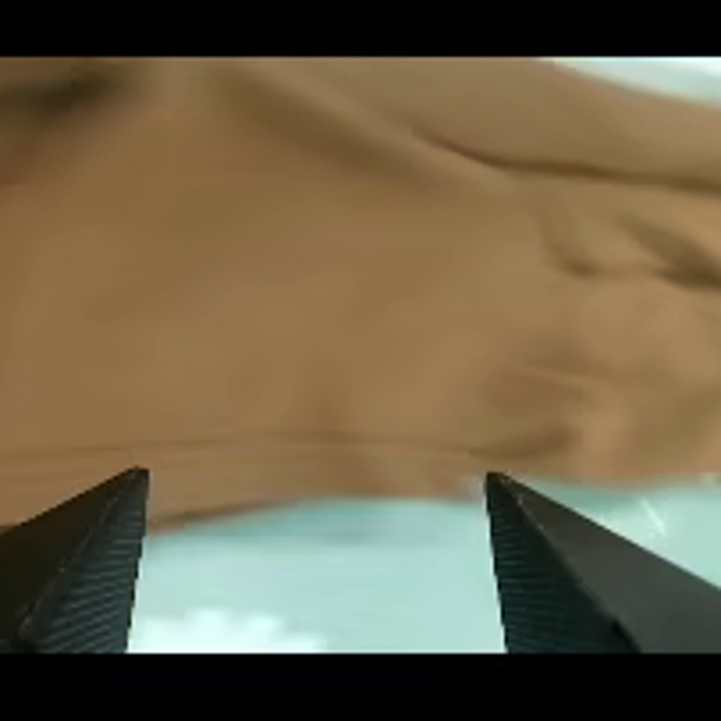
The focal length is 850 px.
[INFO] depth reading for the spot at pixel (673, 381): 39.0 centimeters
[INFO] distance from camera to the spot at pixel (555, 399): 36.0 centimeters
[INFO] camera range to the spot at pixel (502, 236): 33.8 centimeters
